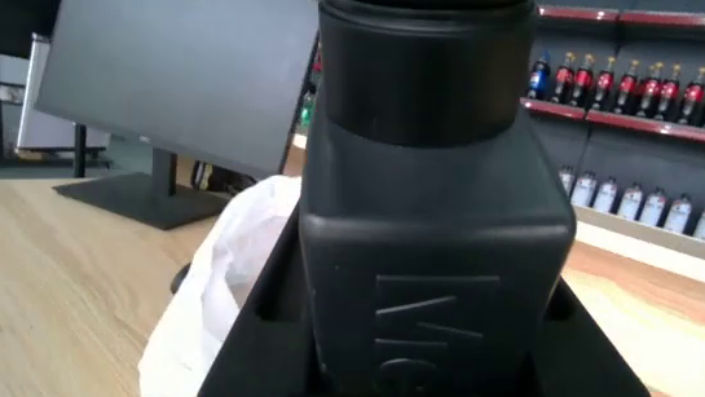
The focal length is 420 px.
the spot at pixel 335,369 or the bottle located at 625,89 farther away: the bottle located at 625,89
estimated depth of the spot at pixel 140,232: 61.5cm
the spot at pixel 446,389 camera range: 7.4cm
